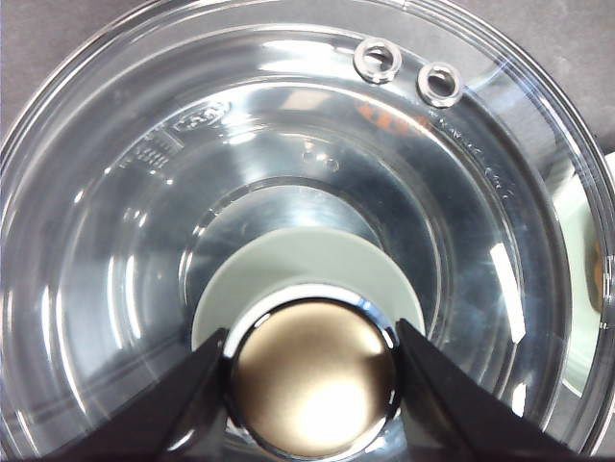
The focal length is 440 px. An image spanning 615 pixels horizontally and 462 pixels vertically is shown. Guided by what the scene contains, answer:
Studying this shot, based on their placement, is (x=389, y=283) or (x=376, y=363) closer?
(x=376, y=363)

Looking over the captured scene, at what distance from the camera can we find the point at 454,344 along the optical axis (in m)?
0.241

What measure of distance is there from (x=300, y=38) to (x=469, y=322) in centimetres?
16.3

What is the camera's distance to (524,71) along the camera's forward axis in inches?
6.78

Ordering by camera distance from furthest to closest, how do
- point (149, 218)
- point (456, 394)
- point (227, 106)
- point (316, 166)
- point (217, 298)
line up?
point (316, 166) → point (149, 218) → point (227, 106) → point (217, 298) → point (456, 394)

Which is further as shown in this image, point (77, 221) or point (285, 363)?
point (77, 221)

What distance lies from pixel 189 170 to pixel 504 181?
156 mm

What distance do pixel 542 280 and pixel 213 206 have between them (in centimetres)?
17.9

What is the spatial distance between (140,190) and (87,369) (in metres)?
0.087

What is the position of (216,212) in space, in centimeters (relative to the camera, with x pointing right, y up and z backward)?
(-6.3, 1.1, -26.6)

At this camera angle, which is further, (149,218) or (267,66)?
(149,218)

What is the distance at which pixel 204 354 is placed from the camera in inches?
3.58

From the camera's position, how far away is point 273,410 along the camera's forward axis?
0.091m

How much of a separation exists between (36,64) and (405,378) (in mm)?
324

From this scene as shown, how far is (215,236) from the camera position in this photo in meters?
0.268

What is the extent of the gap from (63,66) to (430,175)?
166 mm

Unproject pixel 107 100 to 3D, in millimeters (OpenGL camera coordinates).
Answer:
(-82, 50, -170)

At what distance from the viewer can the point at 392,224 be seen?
27.0cm

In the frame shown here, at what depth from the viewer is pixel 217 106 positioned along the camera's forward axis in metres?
0.194

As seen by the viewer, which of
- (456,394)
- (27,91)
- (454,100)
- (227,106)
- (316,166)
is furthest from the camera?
(27,91)

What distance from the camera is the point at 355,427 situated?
0.092 metres

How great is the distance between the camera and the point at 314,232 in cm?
12.6

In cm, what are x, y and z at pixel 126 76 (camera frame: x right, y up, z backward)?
(-7.4, 5.9, -16.9)
